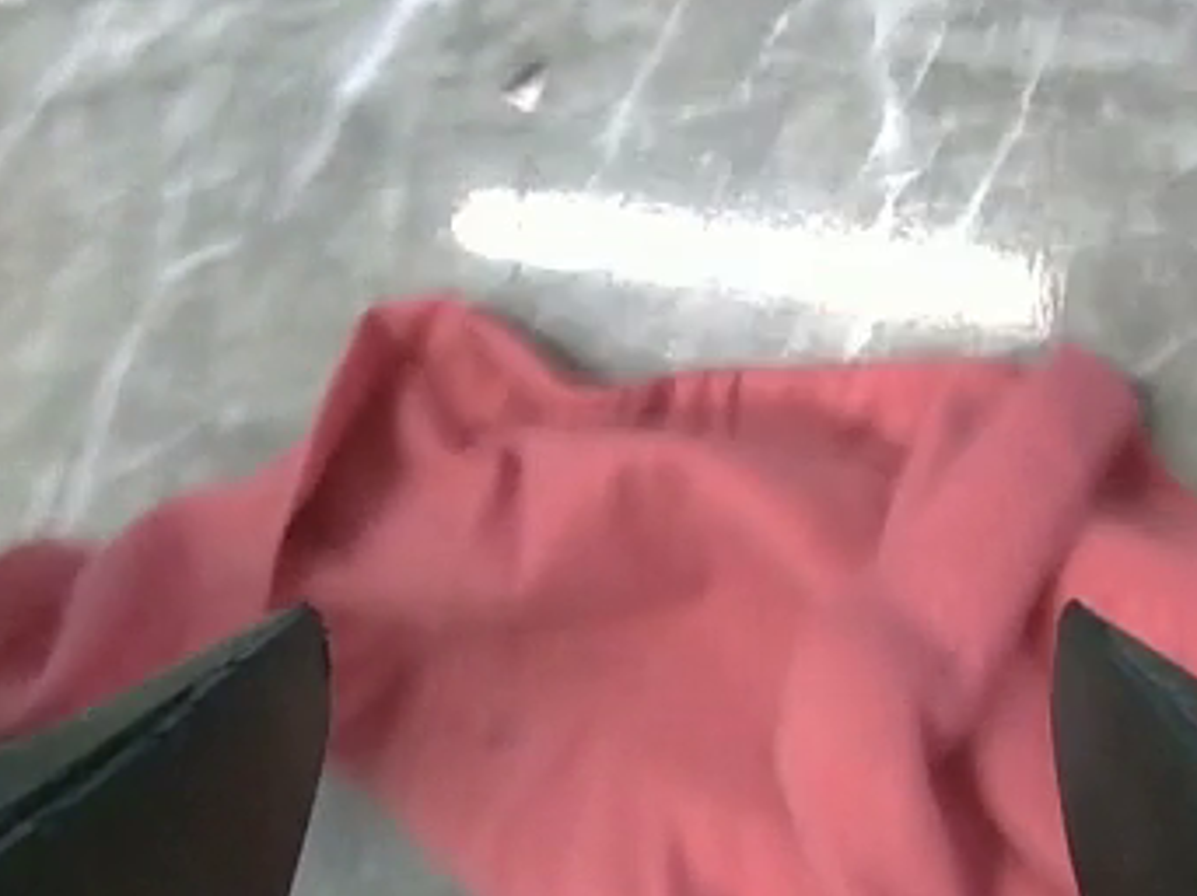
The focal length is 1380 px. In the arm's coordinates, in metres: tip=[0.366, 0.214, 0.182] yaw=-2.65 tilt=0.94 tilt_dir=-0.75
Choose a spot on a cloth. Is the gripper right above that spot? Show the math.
Cloth: at (691, 642)
Where the gripper would land: (955, 573)
Error right in the image ≈ -0.070 m
Error up in the image ≈ -0.020 m
Image right, in the arm's axes = (cos(yaw), sin(yaw)) = (cos(-2.65), sin(-2.65)) = (-0.882, -0.472)
Image up, in the arm's axes = (-sin(yaw), cos(yaw)) = (0.472, -0.882)
Move = error right × image right + error up × image up = -0.070 × (-0.882, -0.472) + (-0.020) × (0.472, -0.882) = (0.052, 0.051) m
Target = tip + move = (0.366, 0.214) + (0.052, 0.051) = (0.418, 0.265) m
Length of the move = √(0.052² + 0.051²) = 0.073 m
Lined up (within 0.02 m)? 0.073 ≥ 0.02, so no
